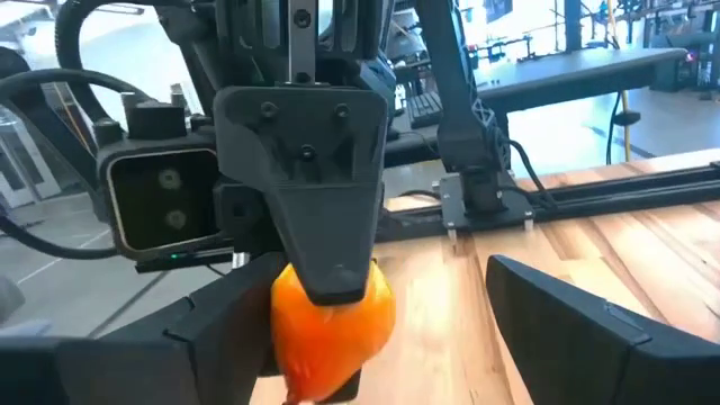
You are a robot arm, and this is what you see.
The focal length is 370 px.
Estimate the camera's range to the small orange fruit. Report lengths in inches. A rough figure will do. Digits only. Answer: 3
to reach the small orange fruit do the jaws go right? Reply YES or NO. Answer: NO
